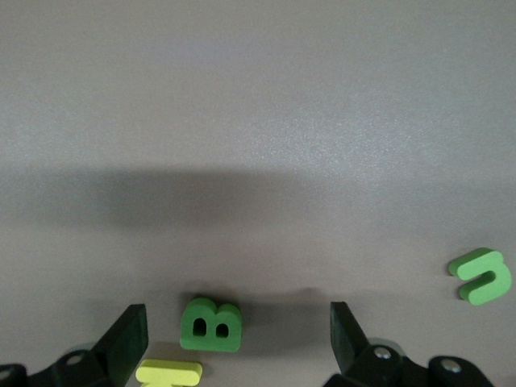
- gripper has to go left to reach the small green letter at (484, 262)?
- No
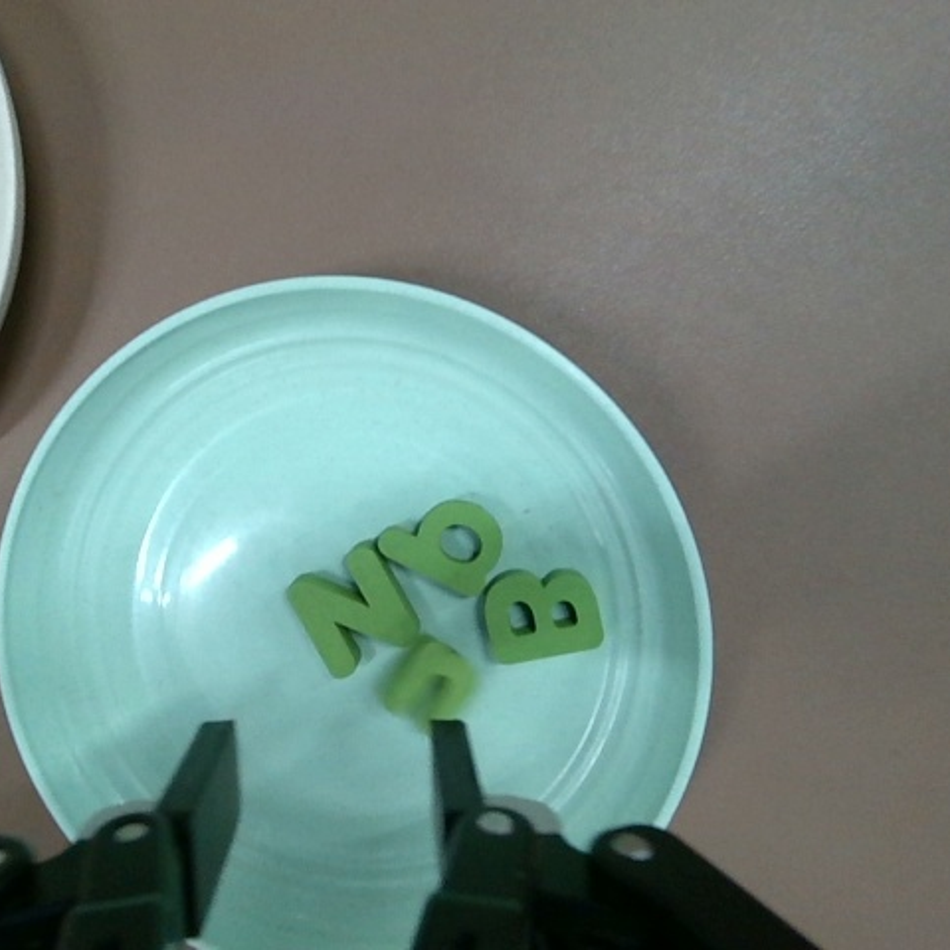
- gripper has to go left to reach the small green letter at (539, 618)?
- No
